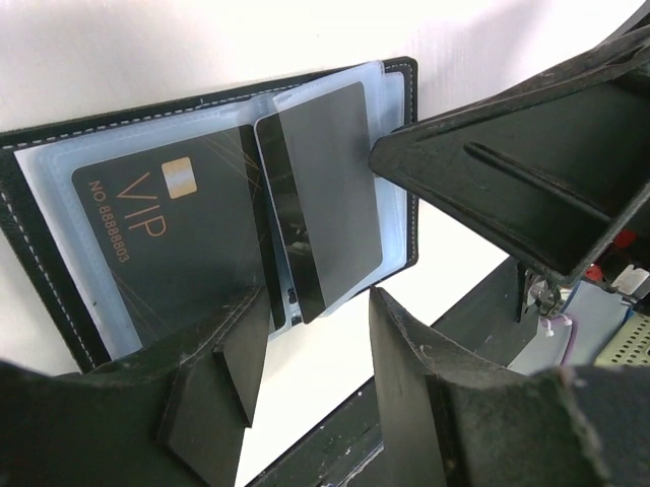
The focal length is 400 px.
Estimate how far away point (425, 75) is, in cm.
18.0
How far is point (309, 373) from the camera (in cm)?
20.7
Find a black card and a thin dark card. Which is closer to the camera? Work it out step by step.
Black card: at (177, 212), depth ≈ 12.1 cm
Thin dark card: at (315, 144), depth ≈ 14.7 cm
Comparison: 12.1 < 14.7
Closer: black card
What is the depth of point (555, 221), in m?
0.130
